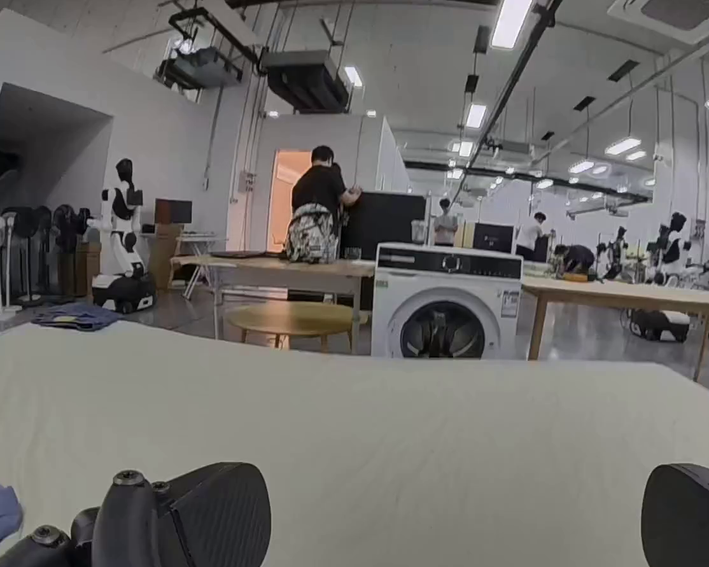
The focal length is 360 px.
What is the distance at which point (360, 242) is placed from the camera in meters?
3.306

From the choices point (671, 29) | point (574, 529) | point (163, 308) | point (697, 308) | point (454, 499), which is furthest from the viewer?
point (163, 308)

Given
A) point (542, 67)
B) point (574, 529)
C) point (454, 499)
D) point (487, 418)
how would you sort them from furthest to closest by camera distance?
point (542, 67) > point (487, 418) > point (454, 499) > point (574, 529)

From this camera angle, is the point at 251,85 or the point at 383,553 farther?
the point at 251,85

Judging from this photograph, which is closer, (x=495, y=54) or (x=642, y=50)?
(x=642, y=50)

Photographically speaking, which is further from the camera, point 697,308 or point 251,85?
point 251,85

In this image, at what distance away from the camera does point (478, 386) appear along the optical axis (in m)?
0.747

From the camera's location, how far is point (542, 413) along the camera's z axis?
0.593 meters

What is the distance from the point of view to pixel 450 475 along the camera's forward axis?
1.441 ft

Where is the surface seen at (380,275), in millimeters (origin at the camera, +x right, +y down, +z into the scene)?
(100, -33, 1431)

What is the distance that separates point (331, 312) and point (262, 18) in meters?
6.002

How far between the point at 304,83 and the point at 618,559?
6139 mm

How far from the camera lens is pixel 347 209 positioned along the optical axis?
10.852ft

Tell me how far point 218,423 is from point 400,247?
1016 mm

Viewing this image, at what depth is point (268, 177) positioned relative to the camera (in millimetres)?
6710

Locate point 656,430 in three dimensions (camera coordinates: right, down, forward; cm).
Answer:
(53.3, 27.6, 45.8)

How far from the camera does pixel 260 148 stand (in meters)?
6.699

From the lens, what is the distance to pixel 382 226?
3248 mm

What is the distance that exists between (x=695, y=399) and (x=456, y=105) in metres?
8.785

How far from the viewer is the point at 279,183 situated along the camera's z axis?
682.0 cm

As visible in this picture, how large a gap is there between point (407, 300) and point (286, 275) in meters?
0.582

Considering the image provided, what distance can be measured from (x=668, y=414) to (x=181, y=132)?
22.670 ft

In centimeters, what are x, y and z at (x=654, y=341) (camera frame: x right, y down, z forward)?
(341.9, 67.8, 312.9)
